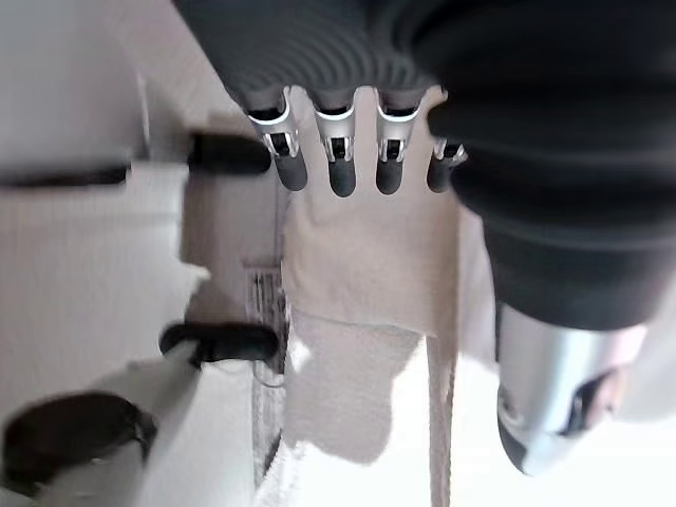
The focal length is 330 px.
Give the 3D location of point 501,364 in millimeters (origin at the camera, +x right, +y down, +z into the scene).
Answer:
(71, 42, 152)

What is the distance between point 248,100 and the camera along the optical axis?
13.0cm

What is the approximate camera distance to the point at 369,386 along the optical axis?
37.4 cm

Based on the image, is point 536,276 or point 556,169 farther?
point 536,276

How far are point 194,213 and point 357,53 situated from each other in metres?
0.64

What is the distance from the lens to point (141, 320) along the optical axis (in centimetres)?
67.0

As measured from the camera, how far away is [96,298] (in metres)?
0.68

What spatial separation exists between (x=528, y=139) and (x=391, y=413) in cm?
35.3

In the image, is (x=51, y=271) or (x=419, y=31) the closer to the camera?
(x=419, y=31)

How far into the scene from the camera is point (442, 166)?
163 millimetres

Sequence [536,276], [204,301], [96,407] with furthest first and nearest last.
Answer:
[204,301]
[96,407]
[536,276]

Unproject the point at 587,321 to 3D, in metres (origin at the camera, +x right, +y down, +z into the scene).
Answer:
(0.079, 0.016, 0.108)

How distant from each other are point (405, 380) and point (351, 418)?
7.9cm

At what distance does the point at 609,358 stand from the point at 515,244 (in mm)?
62

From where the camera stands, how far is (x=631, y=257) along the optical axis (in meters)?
0.09

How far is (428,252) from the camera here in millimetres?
350

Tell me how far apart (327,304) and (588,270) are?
301 millimetres

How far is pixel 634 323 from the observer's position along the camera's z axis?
0.10 m

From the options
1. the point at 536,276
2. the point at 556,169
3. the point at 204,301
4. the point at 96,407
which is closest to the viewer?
the point at 556,169

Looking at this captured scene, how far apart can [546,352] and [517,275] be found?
0.04 metres

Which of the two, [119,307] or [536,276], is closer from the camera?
[536,276]

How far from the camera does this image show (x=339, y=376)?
384 mm

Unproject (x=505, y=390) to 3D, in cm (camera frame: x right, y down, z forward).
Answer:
(7.5, 5.6, 15.6)
